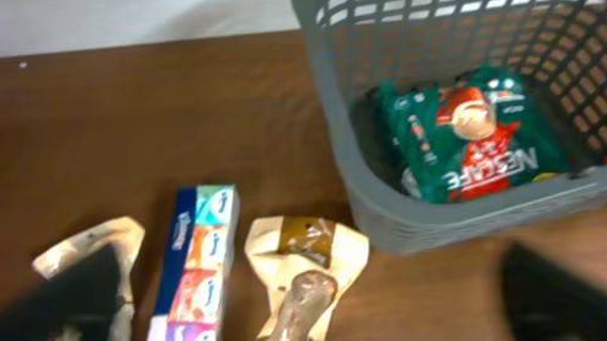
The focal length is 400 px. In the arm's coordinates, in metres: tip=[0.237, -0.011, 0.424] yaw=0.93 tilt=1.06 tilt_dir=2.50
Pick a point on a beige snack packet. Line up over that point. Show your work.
Beige snack packet: pixel (299, 246)
Spot straight below the gripper: below the image
Gap right in the image ≈ -0.024 m
Gap up in the image ≈ 0.119 m
Image right, in the arm's axes = (cos(yaw), sin(yaw)) = (cos(0.93), sin(0.93)) = (0.598, 0.802)
Image up, in the arm's axes = (-sin(yaw), cos(yaw)) = (-0.802, 0.598)
Move = gap right × image right + gap up × image up = -0.024 × (0.598, 0.802) + 0.119 × (-0.802, 0.598) = (-0.110, 0.052) m
New position = tip + move = (0.237, -0.011) + (-0.110, 0.052) = (0.127, 0.041) m
Distance to move = √((-0.110)² + 0.052²) = 0.122 m
Lined up before the move (within 0.02 m)? 0.122 ≥ 0.02, so no
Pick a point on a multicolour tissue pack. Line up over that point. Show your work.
Multicolour tissue pack: pixel (197, 255)
Spot straight below the gripper: below the image
Gap right in the image ≈ -0.142 m
Gap up in the image ≈ 0.105 m
Image right, in the arm's axes = (cos(yaw), sin(yaw)) = (cos(0.93), sin(0.93)) = (0.598, 0.802)
Image up, in the arm's axes = (-sin(yaw), cos(yaw)) = (-0.802, 0.598)
Move = gap right × image right + gap up × image up = -0.142 × (0.598, 0.802) + 0.105 × (-0.802, 0.598) = (-0.169, -0.051) m
New position = tip + move = (0.237, -0.011) + (-0.169, -0.051) = (0.068, -0.062) m
Distance to move = √((-0.169)² + (-0.051)²) = 0.177 m
Lined up before the move (within 0.02 m)? 0.177 ≥ 0.02, so no
